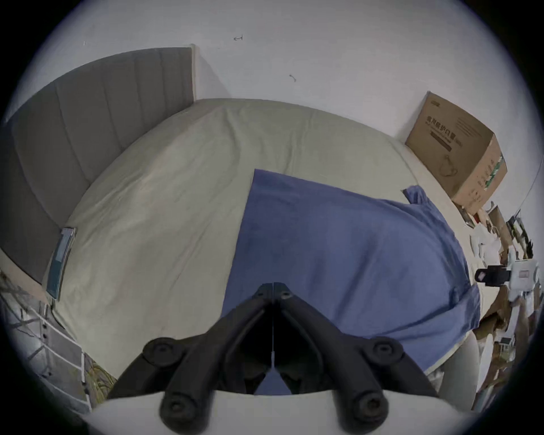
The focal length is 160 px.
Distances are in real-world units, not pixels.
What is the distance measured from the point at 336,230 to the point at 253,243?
0.140 metres

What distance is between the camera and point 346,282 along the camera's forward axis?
0.206 meters

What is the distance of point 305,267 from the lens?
215mm

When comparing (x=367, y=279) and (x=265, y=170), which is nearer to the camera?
(x=367, y=279)

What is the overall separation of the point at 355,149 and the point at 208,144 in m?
0.489

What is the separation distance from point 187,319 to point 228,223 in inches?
5.86

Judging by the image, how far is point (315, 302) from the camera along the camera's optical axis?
0.614 feet

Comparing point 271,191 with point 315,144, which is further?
point 315,144

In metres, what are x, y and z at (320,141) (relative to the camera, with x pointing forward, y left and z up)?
(0.475, -0.158, 0.250)

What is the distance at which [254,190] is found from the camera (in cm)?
29.2

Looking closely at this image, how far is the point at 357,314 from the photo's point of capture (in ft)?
0.582

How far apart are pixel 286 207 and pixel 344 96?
3.057 feet

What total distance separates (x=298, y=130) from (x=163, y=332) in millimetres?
621

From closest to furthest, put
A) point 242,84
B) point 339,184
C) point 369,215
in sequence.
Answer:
point 369,215 < point 339,184 < point 242,84

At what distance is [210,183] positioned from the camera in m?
0.292

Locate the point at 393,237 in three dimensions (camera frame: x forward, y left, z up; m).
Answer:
(0.268, -0.245, -0.039)

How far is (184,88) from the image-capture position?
576mm

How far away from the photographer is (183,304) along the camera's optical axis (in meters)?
0.162

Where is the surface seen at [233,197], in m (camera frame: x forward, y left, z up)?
(0.275, 0.067, 0.036)

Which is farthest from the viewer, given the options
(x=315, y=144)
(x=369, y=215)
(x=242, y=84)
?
(x=242, y=84)

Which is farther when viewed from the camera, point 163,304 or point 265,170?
point 265,170

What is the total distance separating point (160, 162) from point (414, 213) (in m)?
0.661

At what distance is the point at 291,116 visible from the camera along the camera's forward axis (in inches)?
24.23
